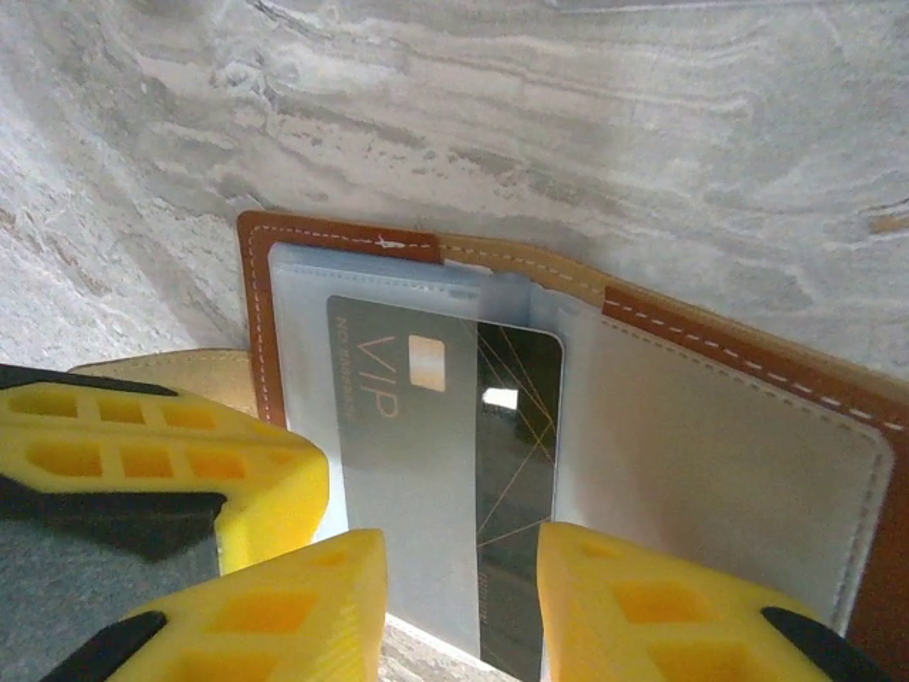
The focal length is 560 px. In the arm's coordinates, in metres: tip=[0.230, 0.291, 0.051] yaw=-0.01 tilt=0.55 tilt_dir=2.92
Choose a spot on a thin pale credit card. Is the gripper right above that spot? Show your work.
Thin pale credit card: pixel (446, 398)
Spot straight below the gripper: (513, 491)
Gap right in the image ~ -0.014 m
Gap up in the image ~ 0.017 m
Image right, in the arm's axes = (cos(yaw), sin(yaw)) = (cos(-0.01), sin(-0.01)) = (1.000, -0.010)
Image up, in the arm's axes = (-sin(yaw), cos(yaw)) = (0.010, 1.000)
Move = gap right * image right + gap up * image up = -0.014 * (1.000, -0.010) + 0.017 * (0.010, 1.000) = (-0.014, 0.017) m
Target = tip + move = (0.230, 0.291) + (-0.014, 0.017) = (0.216, 0.308) m
Length of the move = sqrt((-0.014)**2 + 0.017**2) = 0.022 m
Lined up (within 0.02 m)? 0.022 >= 0.02, so no
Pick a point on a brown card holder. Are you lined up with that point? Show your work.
Brown card holder: pixel (854, 398)
Spot straight below the gripper: (513, 491)
Gap right in the image ~ 0.051 m
Gap up in the image ~ 0.032 m
Image right, in the arm's axes = (cos(yaw), sin(yaw)) = (cos(-0.01), sin(-0.01)) = (1.000, -0.010)
Image up, in the arm's axes = (-sin(yaw), cos(yaw)) = (0.010, 1.000)
Move = gap right * image right + gap up * image up = 0.051 * (1.000, -0.010) + 0.032 * (0.010, 1.000) = (0.051, 0.031) m
Target = tip + move = (0.230, 0.291) + (0.051, 0.031) = (0.281, 0.322) m
Length of the move = sqrt(0.051**2 + 0.031**2) = 0.060 m
Lined up (within 0.02 m)? 0.060 >= 0.02, so no
